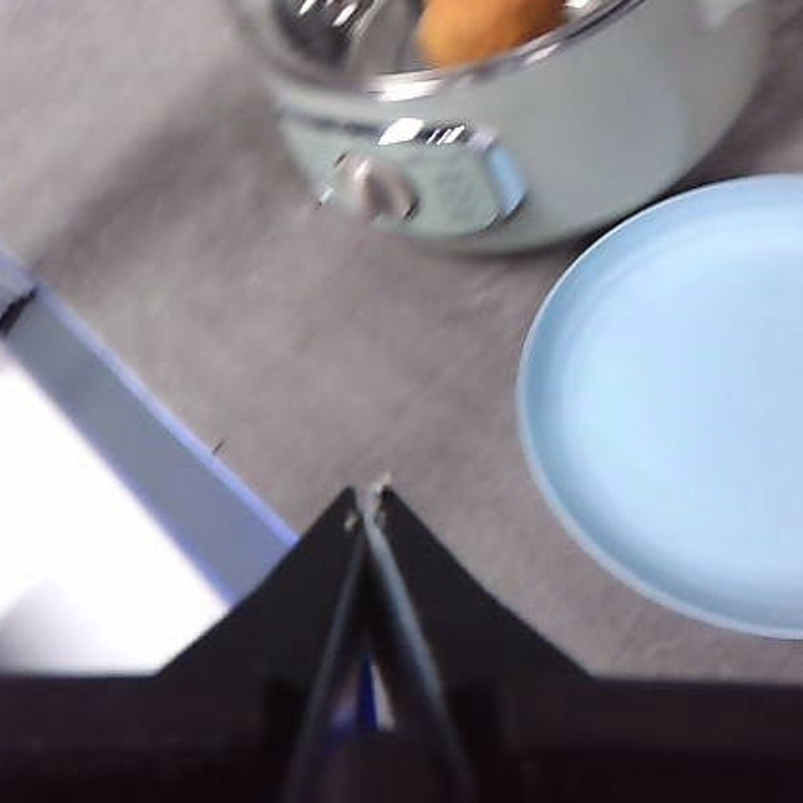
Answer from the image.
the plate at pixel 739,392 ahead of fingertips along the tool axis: 9 inches
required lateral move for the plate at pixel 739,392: Right
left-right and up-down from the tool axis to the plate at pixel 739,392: 6 inches right; 3 inches down
